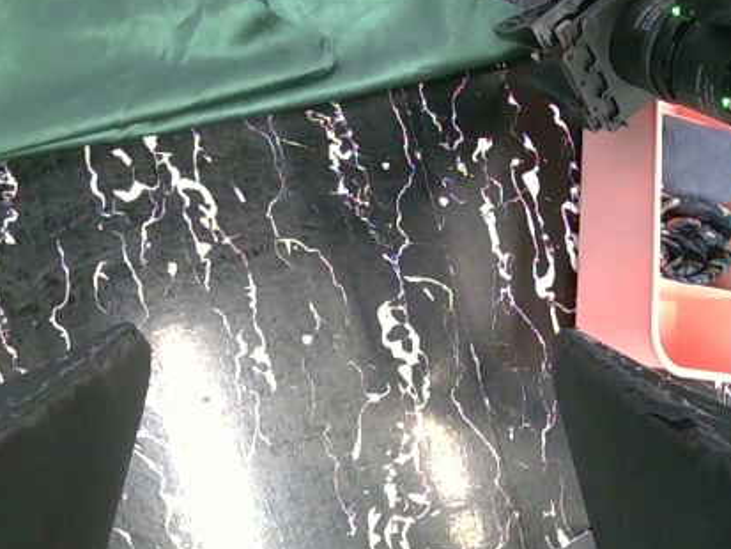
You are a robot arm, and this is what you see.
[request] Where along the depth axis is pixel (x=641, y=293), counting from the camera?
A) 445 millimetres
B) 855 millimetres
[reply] A
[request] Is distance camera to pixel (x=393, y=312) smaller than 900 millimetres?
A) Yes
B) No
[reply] A
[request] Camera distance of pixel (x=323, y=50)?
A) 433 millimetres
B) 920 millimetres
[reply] A
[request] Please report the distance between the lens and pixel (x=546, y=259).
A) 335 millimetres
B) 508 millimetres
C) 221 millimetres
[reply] B
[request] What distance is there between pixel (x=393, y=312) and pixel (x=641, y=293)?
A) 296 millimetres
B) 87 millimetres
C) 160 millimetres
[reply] C
